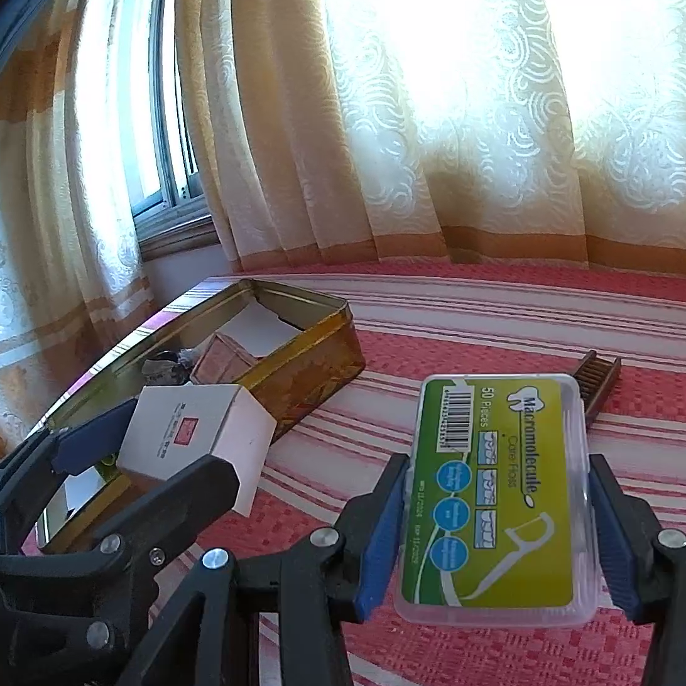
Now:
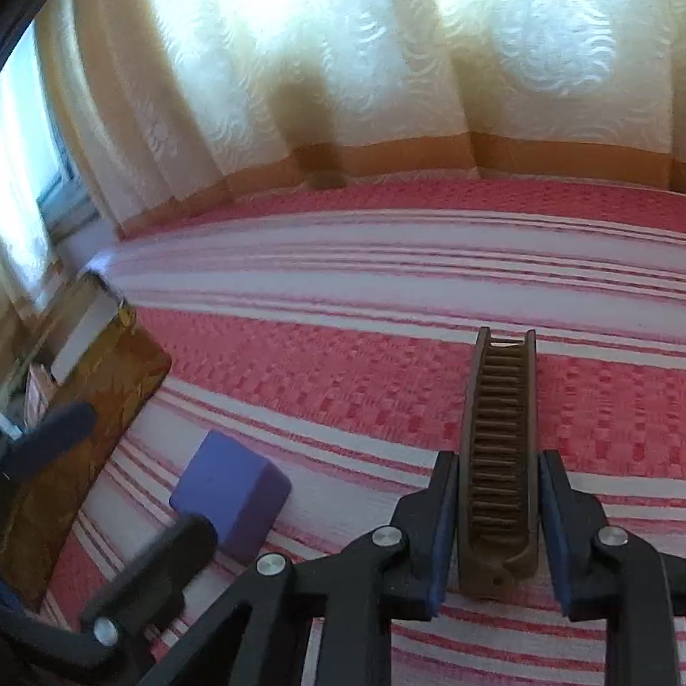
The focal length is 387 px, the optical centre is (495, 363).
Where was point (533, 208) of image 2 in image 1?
[633, 291]
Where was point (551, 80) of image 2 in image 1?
[646, 201]
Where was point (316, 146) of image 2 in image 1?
[458, 227]
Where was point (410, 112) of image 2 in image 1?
[546, 214]
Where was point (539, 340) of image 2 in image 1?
[655, 363]
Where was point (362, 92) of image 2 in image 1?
[513, 193]
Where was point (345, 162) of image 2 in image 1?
[483, 244]
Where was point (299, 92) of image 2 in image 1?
[451, 181]
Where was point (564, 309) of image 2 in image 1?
[665, 348]
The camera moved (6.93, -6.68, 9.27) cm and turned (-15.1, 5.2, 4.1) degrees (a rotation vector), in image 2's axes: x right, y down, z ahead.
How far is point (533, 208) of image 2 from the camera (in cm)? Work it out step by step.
Same point in image 1: (633, 291)
Lens distortion: too large to triangulate
Estimated depth ~ 24.4 cm
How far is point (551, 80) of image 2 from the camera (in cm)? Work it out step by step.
Same point in image 1: (646, 201)
Lens distortion: too large to triangulate
Estimated depth ~ 20.9 cm
